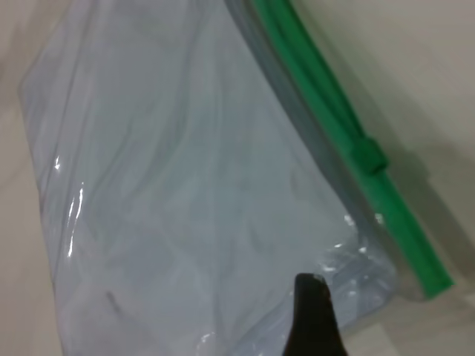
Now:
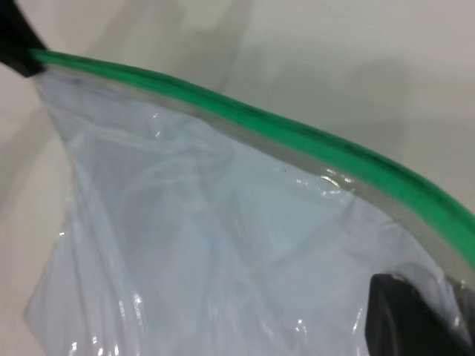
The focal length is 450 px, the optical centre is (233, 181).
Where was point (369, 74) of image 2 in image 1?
out of view
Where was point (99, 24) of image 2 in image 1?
out of view
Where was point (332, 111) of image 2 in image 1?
out of view
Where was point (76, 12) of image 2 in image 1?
out of view
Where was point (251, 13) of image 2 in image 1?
out of view
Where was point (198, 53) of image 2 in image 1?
out of view
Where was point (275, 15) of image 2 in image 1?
out of view
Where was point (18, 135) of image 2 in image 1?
out of view
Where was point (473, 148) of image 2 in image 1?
out of view
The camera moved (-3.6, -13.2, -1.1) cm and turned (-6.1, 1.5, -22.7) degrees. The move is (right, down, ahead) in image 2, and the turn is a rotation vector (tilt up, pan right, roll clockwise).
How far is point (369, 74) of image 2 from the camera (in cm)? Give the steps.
In image 1: out of view, so can't triangulate
Estimated depth ≈ 25.6 cm
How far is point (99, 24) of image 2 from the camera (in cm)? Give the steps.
In image 1: out of view, so can't triangulate
Estimated depth ≈ 44.5 cm
